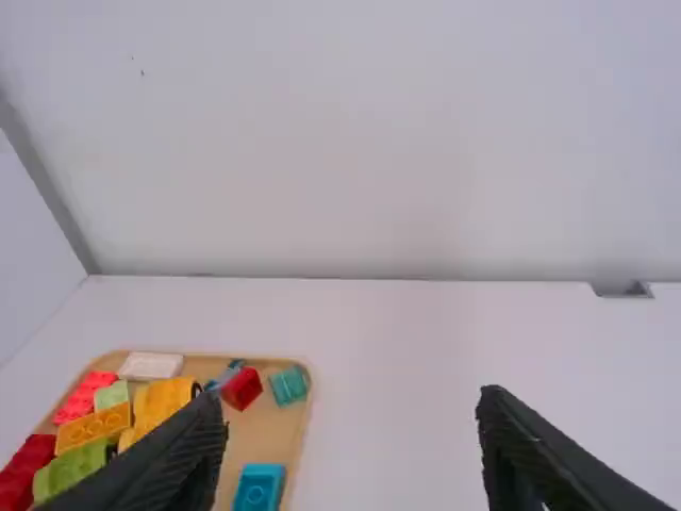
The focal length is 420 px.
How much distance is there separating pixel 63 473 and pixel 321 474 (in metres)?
0.221

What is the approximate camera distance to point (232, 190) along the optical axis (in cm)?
54.3

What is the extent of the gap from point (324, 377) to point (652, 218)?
17.12 inches

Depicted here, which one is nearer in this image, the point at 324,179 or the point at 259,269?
the point at 324,179

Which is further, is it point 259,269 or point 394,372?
point 259,269

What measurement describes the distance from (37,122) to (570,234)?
2.262 ft

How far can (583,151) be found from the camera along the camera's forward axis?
46.1 centimetres

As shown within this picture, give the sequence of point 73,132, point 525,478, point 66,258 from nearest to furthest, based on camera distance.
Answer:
point 525,478, point 73,132, point 66,258

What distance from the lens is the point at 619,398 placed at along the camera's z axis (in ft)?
1.297

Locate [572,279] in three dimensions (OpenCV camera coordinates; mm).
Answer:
(303, 27, 560)

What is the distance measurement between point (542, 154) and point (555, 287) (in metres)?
0.173

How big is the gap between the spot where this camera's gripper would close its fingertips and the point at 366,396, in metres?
0.343

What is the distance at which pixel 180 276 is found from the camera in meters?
0.646

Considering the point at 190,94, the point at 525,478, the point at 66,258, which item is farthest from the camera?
the point at 66,258

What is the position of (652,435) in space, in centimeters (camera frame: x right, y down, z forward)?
(26.8, 15.6, 36.3)

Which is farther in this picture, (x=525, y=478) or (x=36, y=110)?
(x=36, y=110)

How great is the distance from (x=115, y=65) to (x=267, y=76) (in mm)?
177

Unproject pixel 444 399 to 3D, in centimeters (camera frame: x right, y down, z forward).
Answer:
(9.4, 13.9, 41.0)

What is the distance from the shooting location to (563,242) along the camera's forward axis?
53.1 centimetres

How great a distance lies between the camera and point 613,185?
480 mm

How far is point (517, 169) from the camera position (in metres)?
0.483

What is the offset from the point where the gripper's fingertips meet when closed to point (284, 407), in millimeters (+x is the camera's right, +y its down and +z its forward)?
(-65, 113, 319)

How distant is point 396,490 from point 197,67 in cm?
46.9

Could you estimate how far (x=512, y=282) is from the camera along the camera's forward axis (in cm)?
54.5

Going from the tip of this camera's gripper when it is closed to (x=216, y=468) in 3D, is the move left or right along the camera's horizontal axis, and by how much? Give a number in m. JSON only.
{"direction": "left", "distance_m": 0.030}

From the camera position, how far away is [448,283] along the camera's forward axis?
0.553 metres

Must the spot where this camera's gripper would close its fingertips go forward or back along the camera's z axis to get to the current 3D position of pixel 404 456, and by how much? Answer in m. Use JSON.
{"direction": "forward", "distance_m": 0.272}
